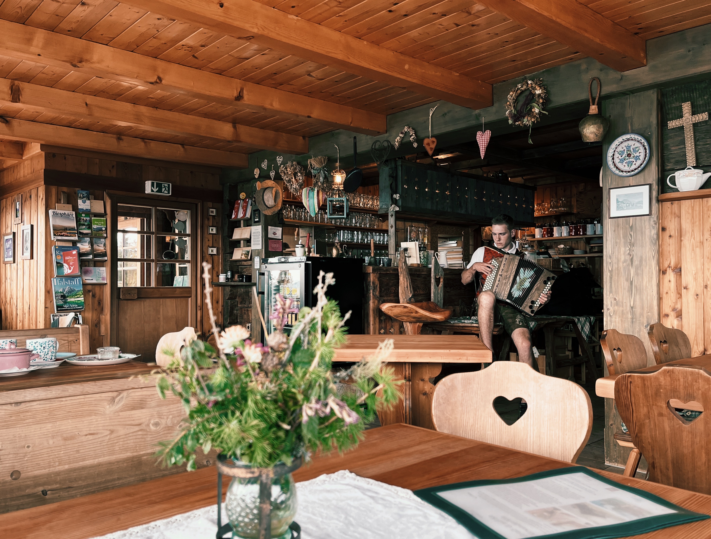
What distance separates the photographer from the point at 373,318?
584 centimetres

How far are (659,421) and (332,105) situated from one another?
427cm

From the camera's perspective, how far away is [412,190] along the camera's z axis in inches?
273

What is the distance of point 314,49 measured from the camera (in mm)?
3609

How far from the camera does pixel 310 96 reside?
5.18 metres

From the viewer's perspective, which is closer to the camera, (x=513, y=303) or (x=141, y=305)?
(x=513, y=303)

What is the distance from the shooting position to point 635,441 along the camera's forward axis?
176 centimetres

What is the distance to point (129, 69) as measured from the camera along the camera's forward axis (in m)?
4.14

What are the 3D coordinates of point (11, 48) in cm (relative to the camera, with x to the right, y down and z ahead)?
(-219, -141, 372)

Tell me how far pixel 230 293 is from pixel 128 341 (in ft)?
4.62

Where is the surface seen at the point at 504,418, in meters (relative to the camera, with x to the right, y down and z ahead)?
(1.32, 1.33, 5.18)

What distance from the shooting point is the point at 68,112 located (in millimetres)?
5137

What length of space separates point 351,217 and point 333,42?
5.10 meters

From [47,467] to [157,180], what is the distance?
6643mm

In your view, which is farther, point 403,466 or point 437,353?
point 437,353

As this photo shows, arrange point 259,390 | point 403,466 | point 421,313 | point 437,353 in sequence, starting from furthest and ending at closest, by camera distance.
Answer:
point 421,313
point 437,353
point 403,466
point 259,390

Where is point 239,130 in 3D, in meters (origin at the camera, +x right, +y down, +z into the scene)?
(-1.23, -1.47, 6.16)

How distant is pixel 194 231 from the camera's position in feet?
26.5

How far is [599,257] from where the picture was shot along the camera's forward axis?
914 cm

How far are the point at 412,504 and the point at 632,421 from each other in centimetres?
101

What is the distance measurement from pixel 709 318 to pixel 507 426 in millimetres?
2715

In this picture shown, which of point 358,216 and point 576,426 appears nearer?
point 576,426

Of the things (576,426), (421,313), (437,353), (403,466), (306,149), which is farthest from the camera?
(306,149)
